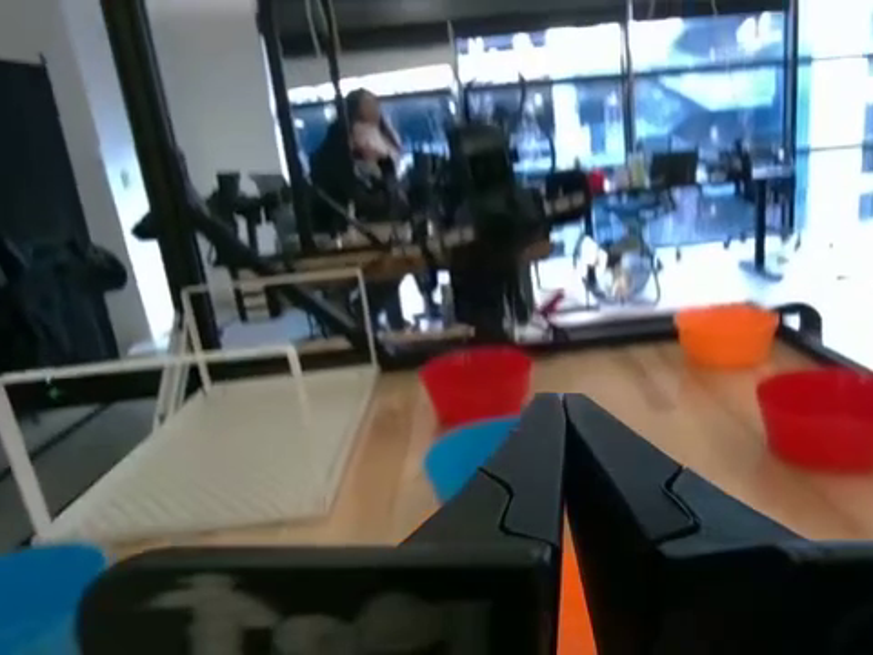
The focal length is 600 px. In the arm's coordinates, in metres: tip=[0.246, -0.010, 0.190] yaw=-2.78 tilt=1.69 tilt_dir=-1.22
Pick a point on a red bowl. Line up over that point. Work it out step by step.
Red bowl: pixel (837, 443)
Going straight down, the gripper lands: below the picture
Error right in the picture ≈ 0.207 m
Error up in the picture ≈ 0.305 m
Picture right, in the arm's axes = (cos(yaw), sin(yaw)) = (cos(-2.78), sin(-2.78)) = (-0.935, -0.354)
Picture up, in the arm's axes = (-sin(yaw), cos(yaw)) = (0.354, -0.935)
Move = error right · picture right + error up · picture up = 0.207 · (-0.935, -0.354) + 0.305 · (0.354, -0.935) = (-0.086, -0.358) m
New position = tip + move = (0.246, -0.010) + (-0.086, -0.358) = (0.160, -0.368) m
Distance to move = √((-0.086)² + (-0.358)²) = 0.368 m
Lined up already (within 0.02 m)? 0.368 ≥ 0.02, so no
